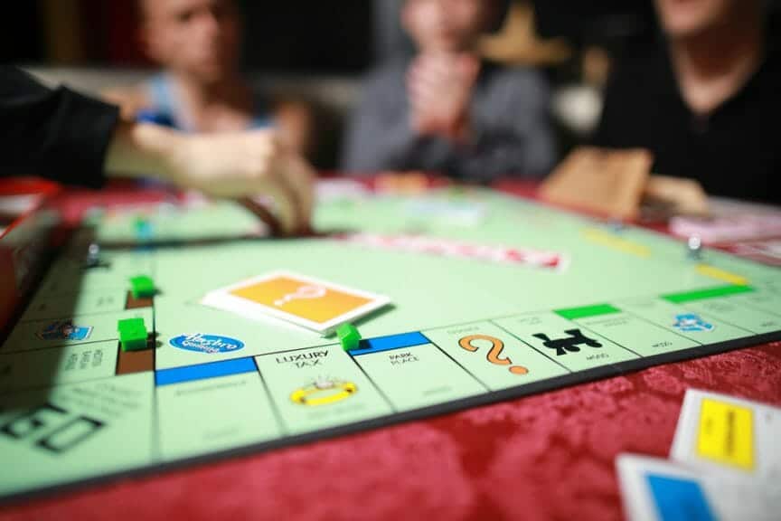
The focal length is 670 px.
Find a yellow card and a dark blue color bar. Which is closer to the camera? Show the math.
Yellow card: pixel (296, 300), depth: about 29.4 cm
Dark blue color bar: pixel (204, 371), depth: about 24.0 cm
Depths: 24.0 < 29.4
Closer to the camera: dark blue color bar
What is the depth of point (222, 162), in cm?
39.2
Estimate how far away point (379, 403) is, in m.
0.224
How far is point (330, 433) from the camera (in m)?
0.210
